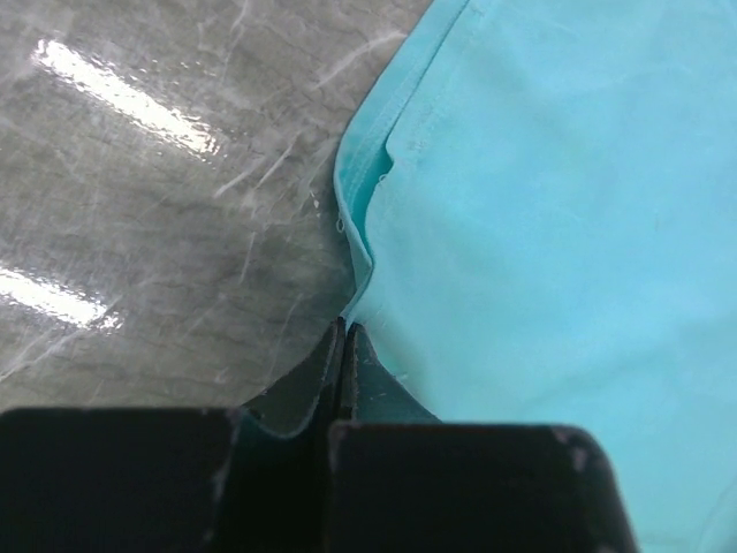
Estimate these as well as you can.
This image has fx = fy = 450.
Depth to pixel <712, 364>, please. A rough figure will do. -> 12 in
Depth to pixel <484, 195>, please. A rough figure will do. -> 8 in
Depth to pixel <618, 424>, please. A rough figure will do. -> 11 in
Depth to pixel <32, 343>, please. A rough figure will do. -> 6 in
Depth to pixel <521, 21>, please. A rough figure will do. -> 8 in
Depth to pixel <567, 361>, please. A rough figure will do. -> 10 in
